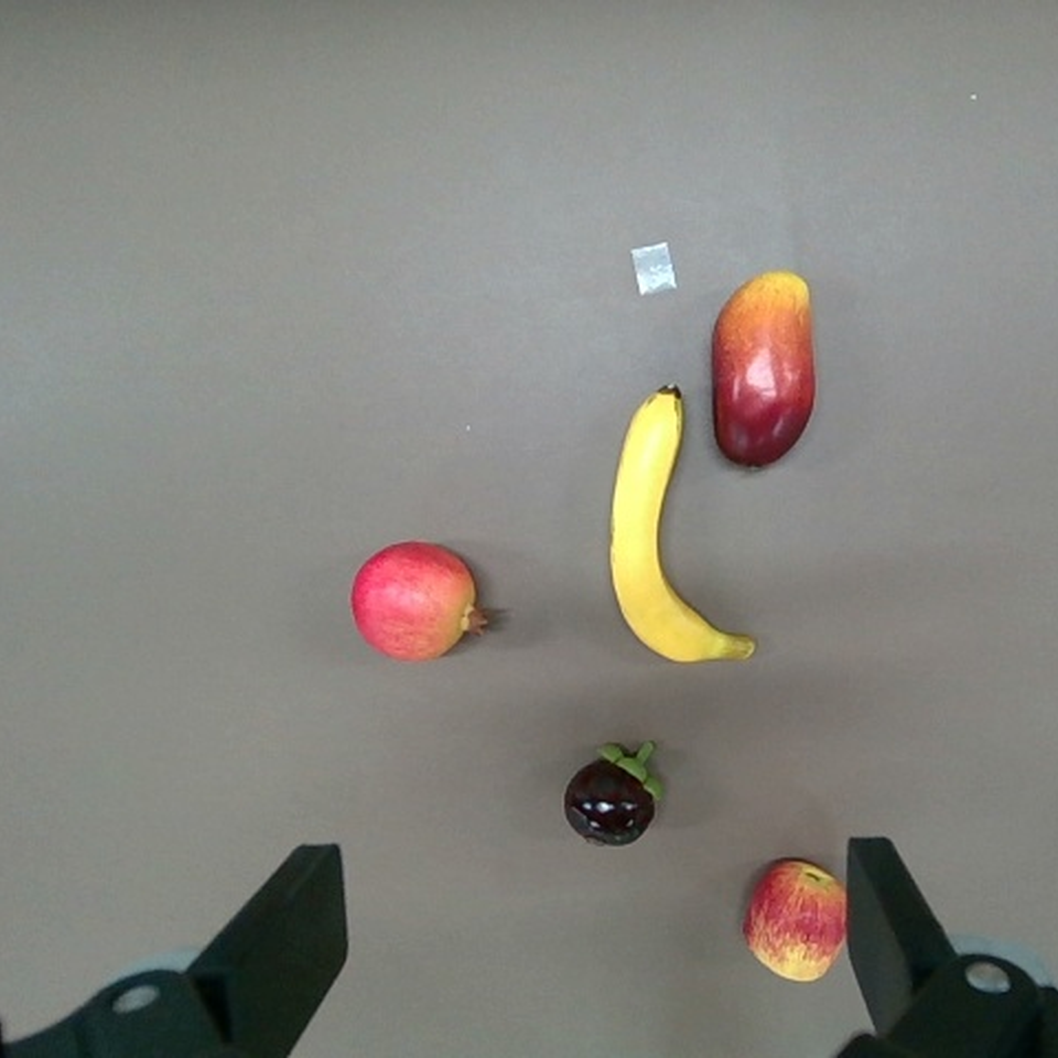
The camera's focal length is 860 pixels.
What's the length of the vector from the banana at <660, 618> to the dark purple fruit at <611, 794>?
Answer:
0.122 m
How far is the small round apple at <796, 913> from me, looking through this camera?
Answer:
0.567 m
what depth is the dark purple fruit at
Answer:
0.565 m
Give your best guess for how wide the dark purple fruit is.
Answer:
0.064 m
